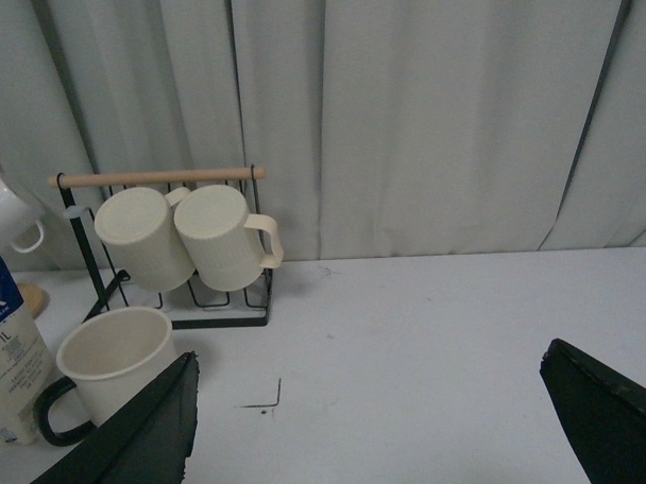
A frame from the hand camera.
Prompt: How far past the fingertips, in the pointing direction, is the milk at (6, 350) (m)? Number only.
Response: 0.194

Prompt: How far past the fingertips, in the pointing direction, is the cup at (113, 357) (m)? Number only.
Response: 0.233

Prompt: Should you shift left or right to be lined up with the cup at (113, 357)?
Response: left

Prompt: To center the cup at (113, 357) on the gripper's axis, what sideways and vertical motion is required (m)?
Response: left by 0.211, down by 0.220

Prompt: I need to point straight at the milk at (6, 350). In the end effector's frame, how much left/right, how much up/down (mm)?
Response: left by 275, down by 177

